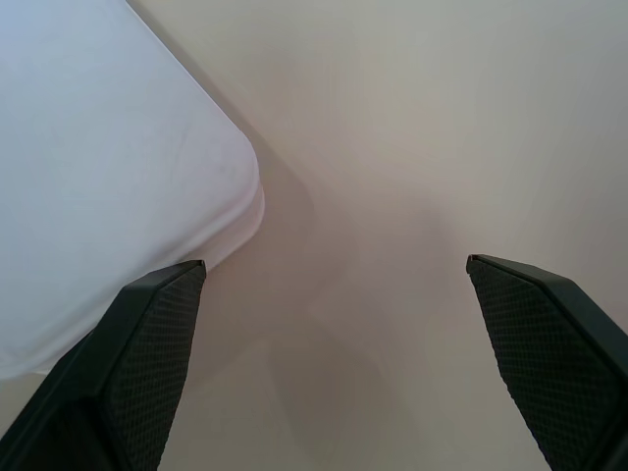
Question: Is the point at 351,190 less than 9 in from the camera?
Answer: yes

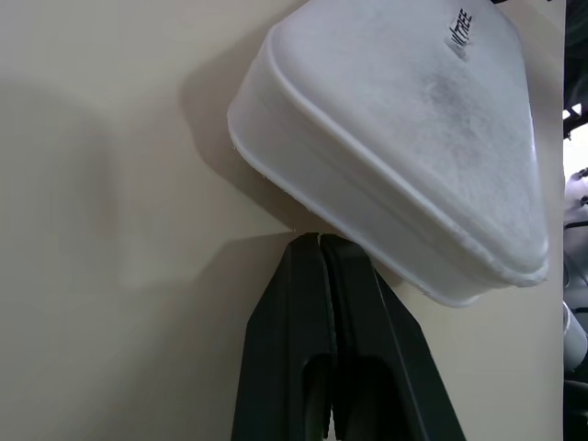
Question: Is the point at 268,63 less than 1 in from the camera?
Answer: no

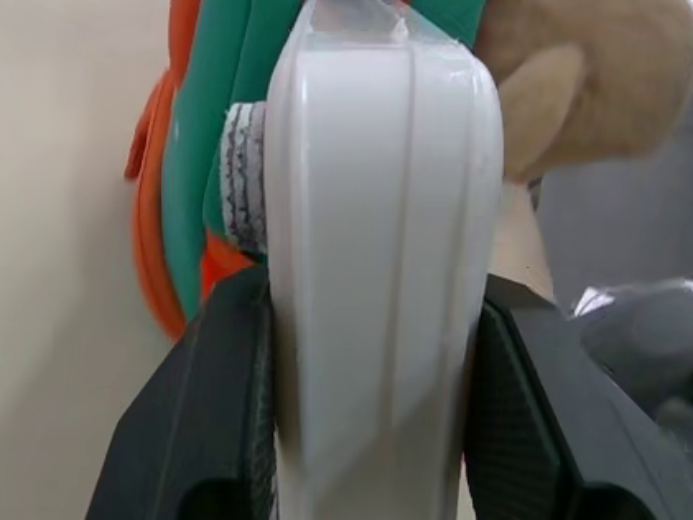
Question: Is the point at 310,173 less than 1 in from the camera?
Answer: no

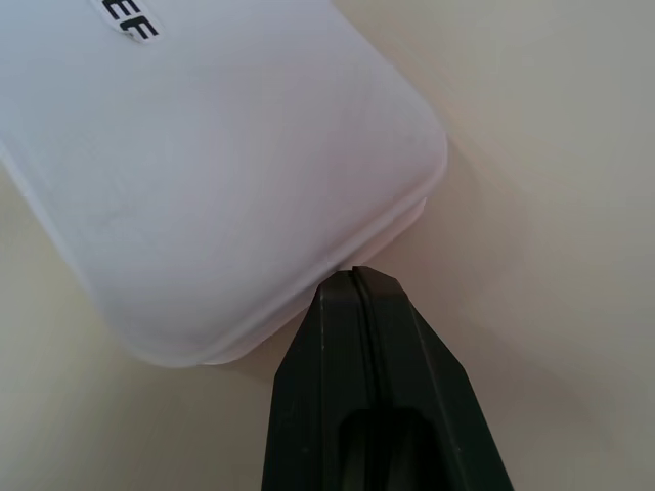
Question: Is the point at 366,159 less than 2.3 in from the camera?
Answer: no

